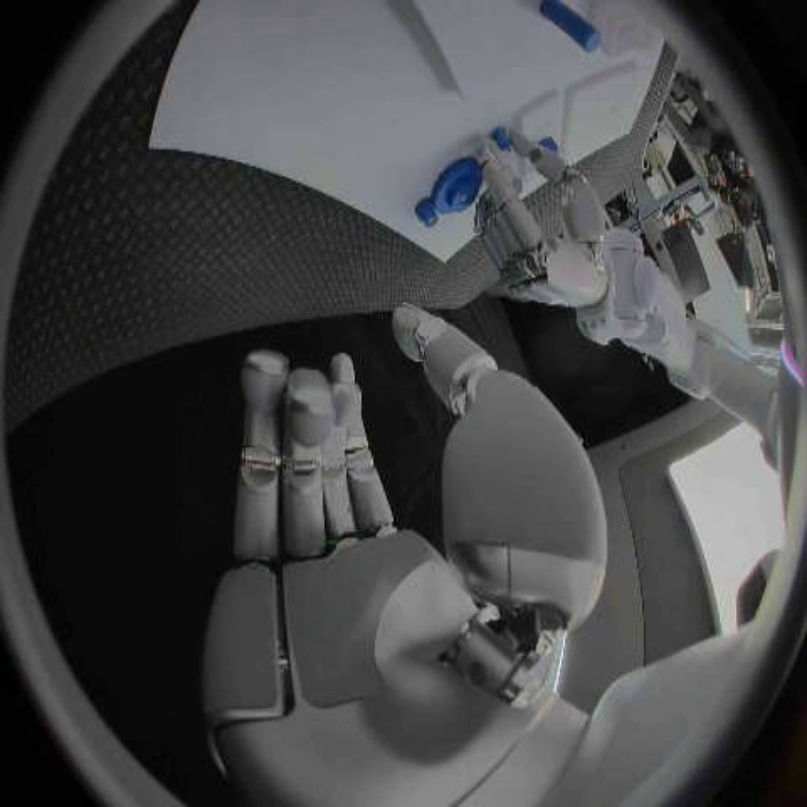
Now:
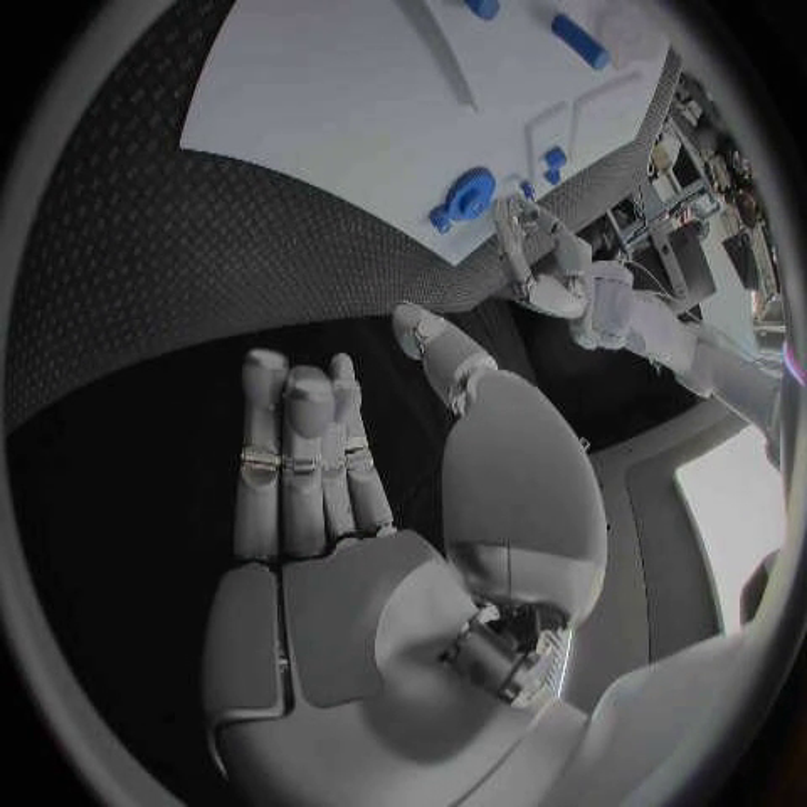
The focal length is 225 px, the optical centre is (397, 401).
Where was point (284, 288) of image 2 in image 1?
[267, 286]
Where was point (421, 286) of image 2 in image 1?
[410, 283]
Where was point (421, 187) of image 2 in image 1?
[404, 179]
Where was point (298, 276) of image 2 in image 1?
[280, 274]
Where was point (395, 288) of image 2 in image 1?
[385, 285]
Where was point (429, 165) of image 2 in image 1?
[412, 156]
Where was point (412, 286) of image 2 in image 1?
[402, 283]
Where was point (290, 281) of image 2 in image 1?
[272, 279]
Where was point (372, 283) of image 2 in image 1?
[358, 280]
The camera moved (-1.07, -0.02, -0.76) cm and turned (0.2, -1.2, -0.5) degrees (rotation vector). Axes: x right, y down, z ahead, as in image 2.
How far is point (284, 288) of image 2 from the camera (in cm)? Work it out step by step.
Match in image 1: (267, 286)
Lens distortion: too large to triangulate
Depth by eye ≈ 21.2 cm
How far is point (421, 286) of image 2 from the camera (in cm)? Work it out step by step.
Match in image 1: (410, 283)
Lens distortion: too large to triangulate
Depth by eye ≈ 39.9 cm
